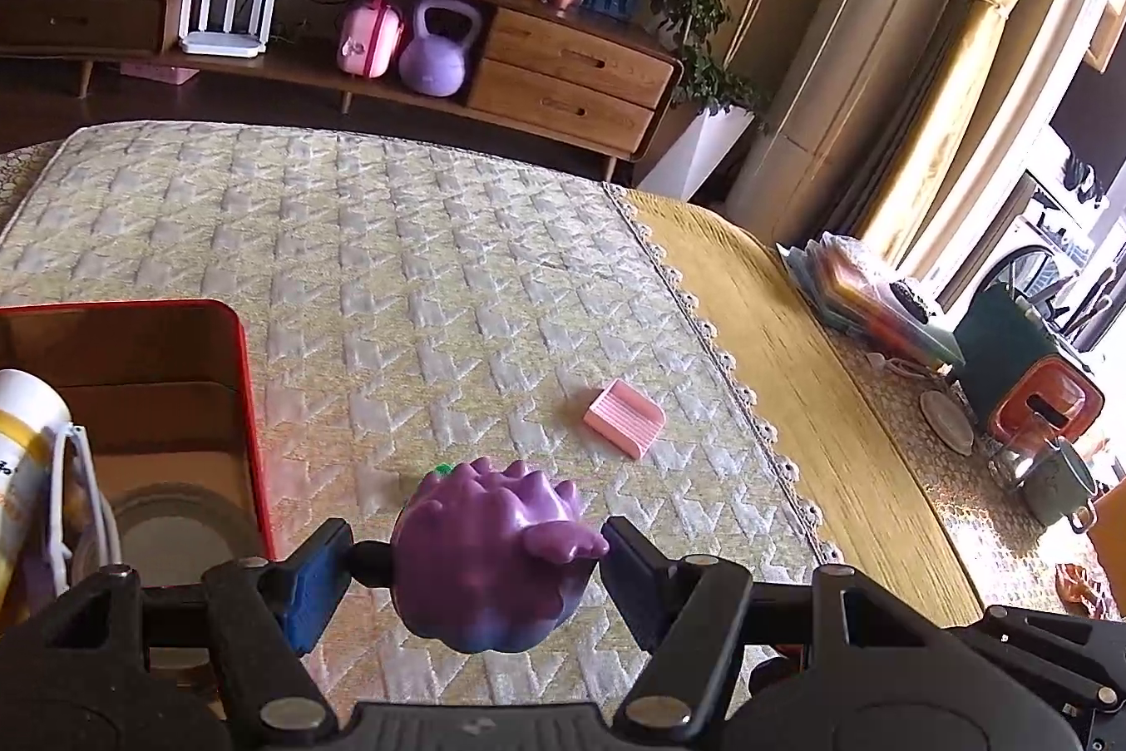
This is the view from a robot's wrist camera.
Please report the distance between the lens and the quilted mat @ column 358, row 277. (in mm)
The camera is 390 mm from the quilted mat @ column 358, row 277.

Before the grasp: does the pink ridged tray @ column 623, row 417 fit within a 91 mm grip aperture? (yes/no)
yes

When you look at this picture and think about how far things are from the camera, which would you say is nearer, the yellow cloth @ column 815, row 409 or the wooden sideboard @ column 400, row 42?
The yellow cloth, I think.

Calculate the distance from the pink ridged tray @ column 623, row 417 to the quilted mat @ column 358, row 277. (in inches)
Estimated: 7.4 in.

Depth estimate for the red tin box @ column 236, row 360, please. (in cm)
Depth: 24.8 cm.

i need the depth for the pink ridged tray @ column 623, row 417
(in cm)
Around 36.9 cm.

